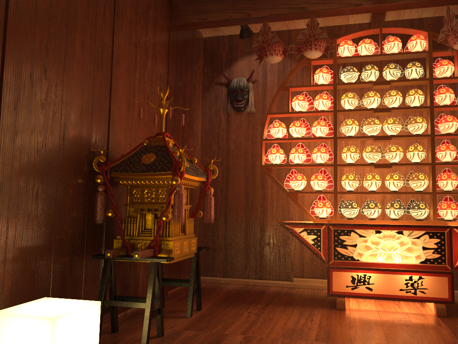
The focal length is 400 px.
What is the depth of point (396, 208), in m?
3.013
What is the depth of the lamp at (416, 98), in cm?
311.9
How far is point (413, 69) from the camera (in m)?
3.074
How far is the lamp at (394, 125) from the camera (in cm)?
315.1
